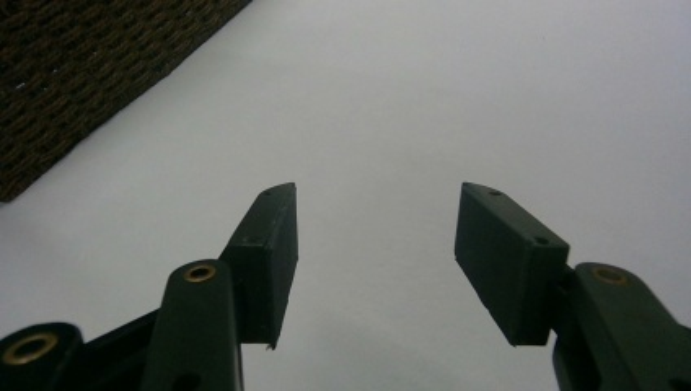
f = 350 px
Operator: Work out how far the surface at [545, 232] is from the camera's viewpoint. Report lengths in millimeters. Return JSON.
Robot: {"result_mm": 77}
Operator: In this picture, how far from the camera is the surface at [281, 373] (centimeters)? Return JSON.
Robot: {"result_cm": 18.2}
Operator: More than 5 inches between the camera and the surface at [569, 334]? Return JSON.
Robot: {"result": false}
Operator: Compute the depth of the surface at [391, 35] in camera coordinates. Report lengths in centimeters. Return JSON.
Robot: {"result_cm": 33.5}
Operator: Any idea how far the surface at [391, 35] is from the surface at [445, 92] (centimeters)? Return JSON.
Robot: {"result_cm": 9.9}
